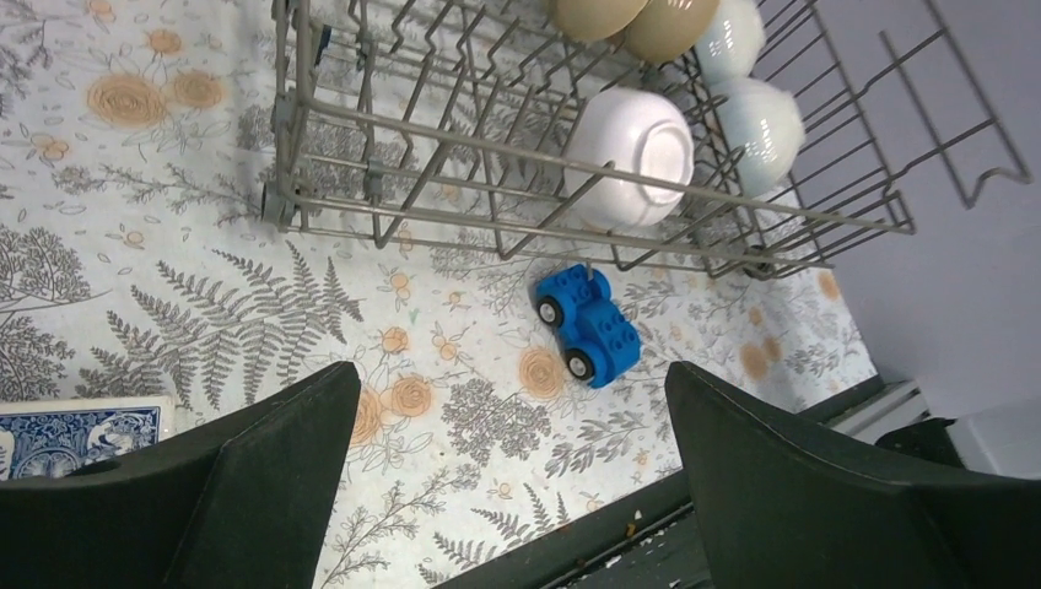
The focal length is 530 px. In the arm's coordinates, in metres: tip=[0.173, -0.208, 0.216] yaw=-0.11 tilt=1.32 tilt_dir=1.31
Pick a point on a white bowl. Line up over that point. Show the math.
White bowl: pixel (760, 119)
Going straight down, the gripper lands at: (343, 450)
Error right in the image ≈ 0.297 m
Error up in the image ≈ 0.292 m
Image right, in the arm's axes = (cos(yaw), sin(yaw)) = (cos(-0.11), sin(-0.11)) = (0.994, -0.110)
Image up, in the arm's axes = (-sin(yaw), cos(yaw)) = (0.110, 0.994)
Move = error right * image right + error up * image up = 0.297 * (0.994, -0.110) + 0.292 * (0.110, 0.994) = (0.327, 0.258) m
Goal = tip + move = (0.173, -0.208) + (0.327, 0.258) = (0.500, 0.050) m
Length of the move = sqrt(0.327^2 + 0.258^2) = 0.417 m
Already lined up (within 0.02 m)? 0.417 >= 0.02, so no
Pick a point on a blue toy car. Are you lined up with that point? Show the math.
Blue toy car: pixel (580, 312)
Going straight down, the gripper lands at: (343, 450)
Error right in the image ≈ 0.157 m
Error up in the image ≈ 0.111 m
Image right, in the arm's axes = (cos(yaw), sin(yaw)) = (cos(-0.11), sin(-0.11)) = (0.994, -0.110)
Image up, in the arm's axes = (-sin(yaw), cos(yaw)) = (0.110, 0.994)
Move = error right * image right + error up * image up = 0.157 * (0.994, -0.110) + 0.111 * (0.110, 0.994) = (0.168, 0.093) m
Goal = tip + move = (0.173, -0.208) + (0.168, 0.093) = (0.341, -0.115) m
Length of the move = sqrt(0.168^2 + 0.093^2) = 0.192 m
Lined up (within 0.02 m)? 0.192 >= 0.02, so no
